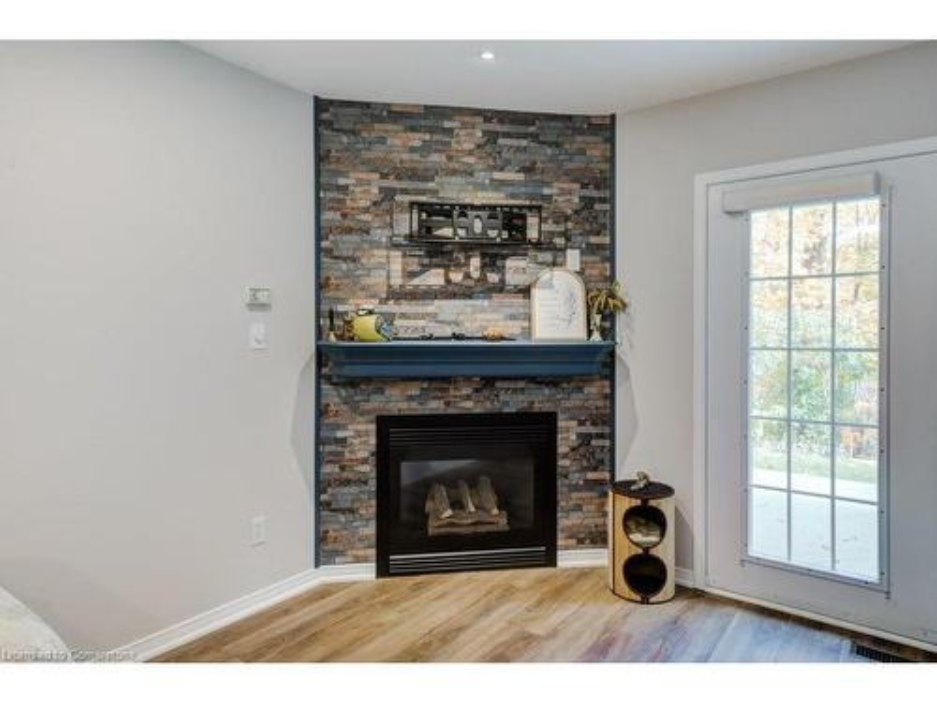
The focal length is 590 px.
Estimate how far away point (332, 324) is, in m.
2.911
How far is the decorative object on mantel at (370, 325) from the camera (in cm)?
278.8
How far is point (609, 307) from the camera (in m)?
3.076
